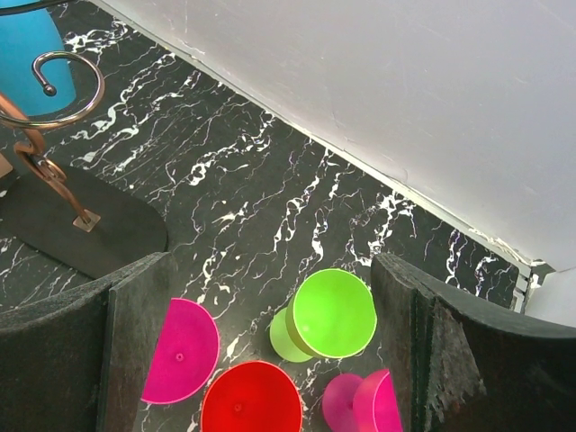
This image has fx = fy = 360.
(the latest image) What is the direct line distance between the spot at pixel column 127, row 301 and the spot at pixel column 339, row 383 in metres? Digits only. 0.419
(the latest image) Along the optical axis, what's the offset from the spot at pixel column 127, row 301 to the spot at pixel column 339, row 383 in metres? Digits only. 0.355
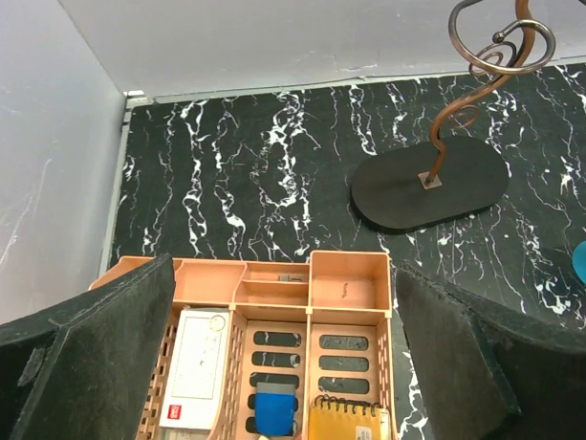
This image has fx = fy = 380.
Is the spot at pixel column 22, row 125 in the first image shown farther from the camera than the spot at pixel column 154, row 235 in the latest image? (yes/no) no
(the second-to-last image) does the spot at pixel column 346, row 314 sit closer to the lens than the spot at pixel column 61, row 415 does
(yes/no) no
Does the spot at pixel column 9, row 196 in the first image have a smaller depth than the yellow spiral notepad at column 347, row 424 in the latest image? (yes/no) no
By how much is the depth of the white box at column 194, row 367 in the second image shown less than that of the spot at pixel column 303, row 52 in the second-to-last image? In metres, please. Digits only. 0.181
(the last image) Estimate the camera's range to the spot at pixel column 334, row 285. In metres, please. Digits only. 0.476
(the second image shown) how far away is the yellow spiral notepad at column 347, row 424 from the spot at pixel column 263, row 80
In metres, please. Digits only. 0.524
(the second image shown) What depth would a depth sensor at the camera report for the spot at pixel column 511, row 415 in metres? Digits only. 0.071
